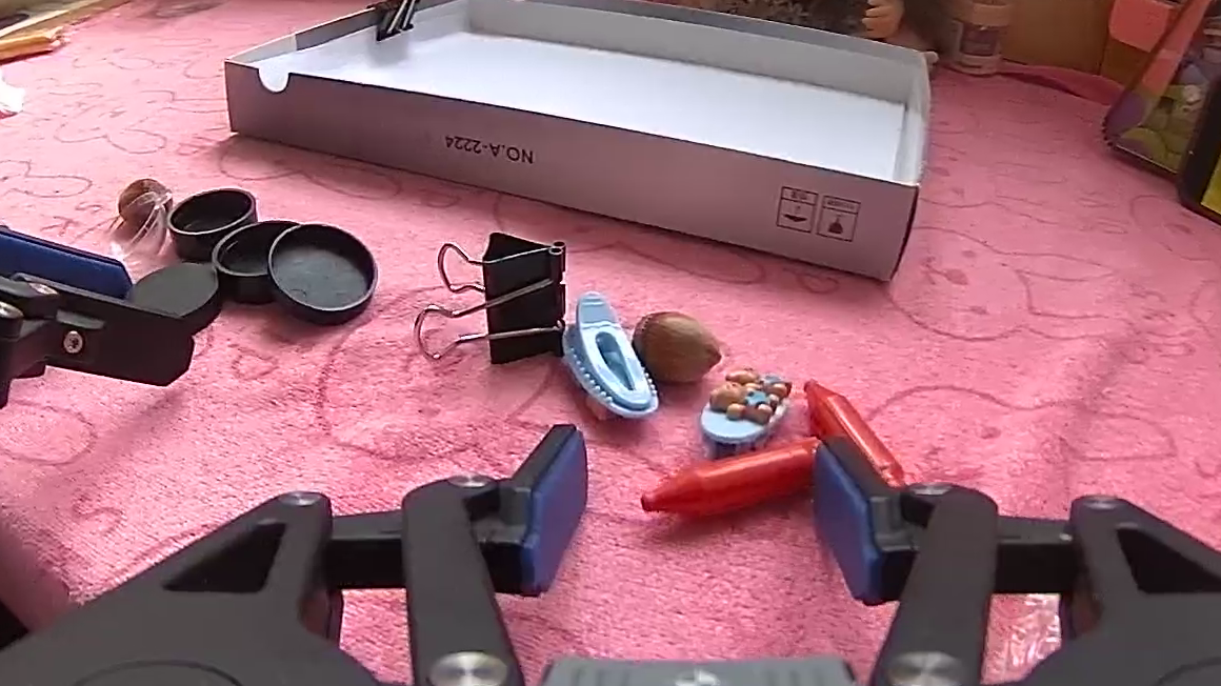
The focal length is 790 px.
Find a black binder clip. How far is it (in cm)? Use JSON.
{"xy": [525, 299], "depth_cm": 20.2}
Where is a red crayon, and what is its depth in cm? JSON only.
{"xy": [764, 475], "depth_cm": 16.7}
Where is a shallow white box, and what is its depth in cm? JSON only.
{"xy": [642, 95], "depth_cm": 41.3}
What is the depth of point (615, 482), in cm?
17.4
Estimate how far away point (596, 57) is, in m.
0.47
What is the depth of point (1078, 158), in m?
0.42
